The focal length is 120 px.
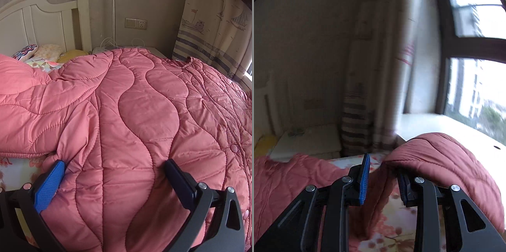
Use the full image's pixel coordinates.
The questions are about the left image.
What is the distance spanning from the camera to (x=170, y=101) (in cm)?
15.8

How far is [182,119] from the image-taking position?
13.9cm

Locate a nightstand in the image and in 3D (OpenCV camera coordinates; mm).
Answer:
(158, 52), at (258, -560, 767)

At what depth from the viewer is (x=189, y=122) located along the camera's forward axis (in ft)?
0.45

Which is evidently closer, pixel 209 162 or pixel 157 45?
pixel 209 162

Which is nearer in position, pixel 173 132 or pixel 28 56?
pixel 173 132

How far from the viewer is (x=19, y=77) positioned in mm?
110

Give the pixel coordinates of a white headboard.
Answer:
(18, 29)

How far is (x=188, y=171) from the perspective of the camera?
0.10m

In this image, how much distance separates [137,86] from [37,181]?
0.17m

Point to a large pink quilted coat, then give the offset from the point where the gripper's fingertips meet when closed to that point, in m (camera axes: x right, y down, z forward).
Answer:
(134, 120), offset (0.022, -0.042, 0.000)

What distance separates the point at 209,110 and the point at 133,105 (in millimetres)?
126

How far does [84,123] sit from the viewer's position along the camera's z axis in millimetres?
113

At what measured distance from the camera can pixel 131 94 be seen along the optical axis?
0.16 metres

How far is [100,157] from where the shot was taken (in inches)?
3.83

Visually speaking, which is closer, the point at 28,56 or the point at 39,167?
the point at 39,167

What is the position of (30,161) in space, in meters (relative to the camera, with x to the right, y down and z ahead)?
(-0.115, 0.044, 0.106)

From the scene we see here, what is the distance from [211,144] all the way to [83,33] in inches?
37.23

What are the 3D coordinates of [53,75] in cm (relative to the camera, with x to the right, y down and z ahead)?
(-12.9, -9.5, 17.5)

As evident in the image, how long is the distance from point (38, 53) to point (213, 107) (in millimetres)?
906
